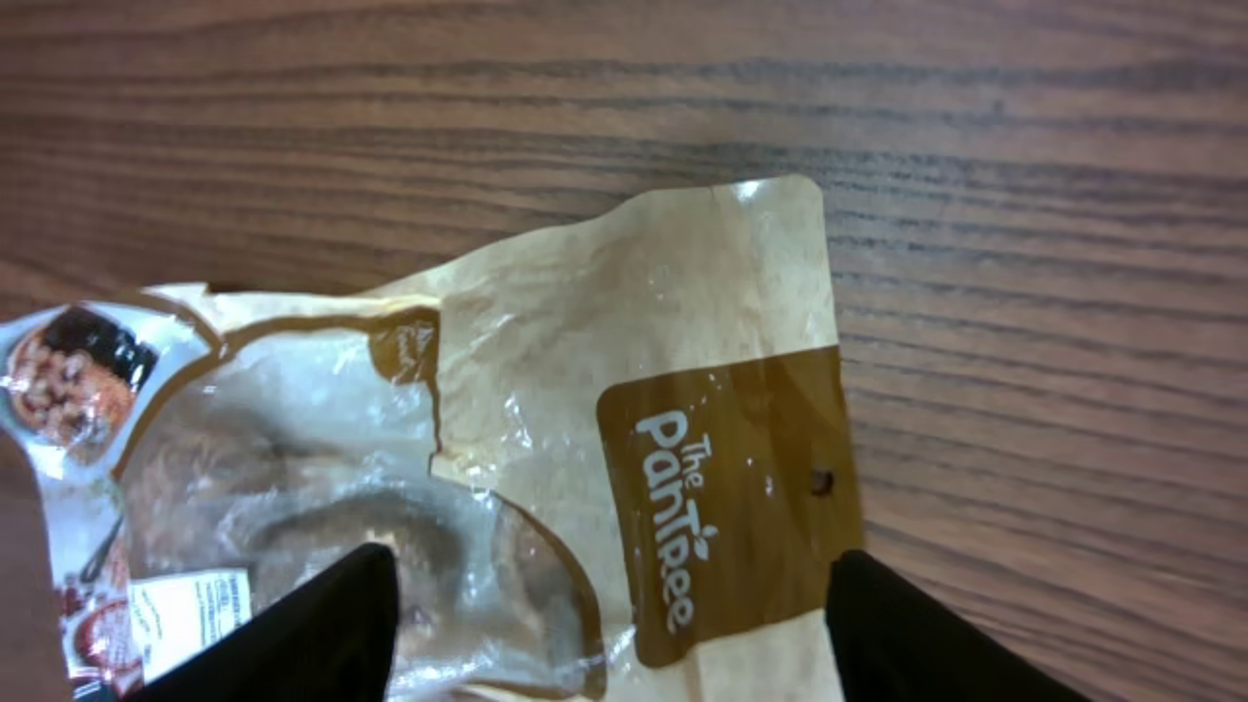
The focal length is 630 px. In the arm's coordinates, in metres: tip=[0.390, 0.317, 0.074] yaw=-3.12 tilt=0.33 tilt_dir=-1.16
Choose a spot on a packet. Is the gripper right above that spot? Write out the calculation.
Packet: at (548, 416)
Where the gripper would land: (657, 441)
Offset right in the picture ≈ -0.026 m
Offset up in the picture ≈ 0.011 m
Picture right, in the arm's axes = (cos(yaw), sin(yaw)) = (cos(-3.12), sin(-3.12)) = (-1.000, -0.022)
Picture up, in the arm's axes = (-sin(yaw), cos(yaw)) = (0.022, -1.000)
Move = offset right · picture right + offset up · picture up = -0.026 · (-1.000, -0.022) + 0.011 · (0.022, -1.000) = (0.026, -0.010) m
Goal = tip + move = (0.390, 0.317) + (0.026, -0.010) = (0.416, 0.307) m
Length of the move = √(0.026² + (-0.010)²) = 0.028 m
Lined up (within 0.02 m)? 0.028 ≥ 0.02, so no
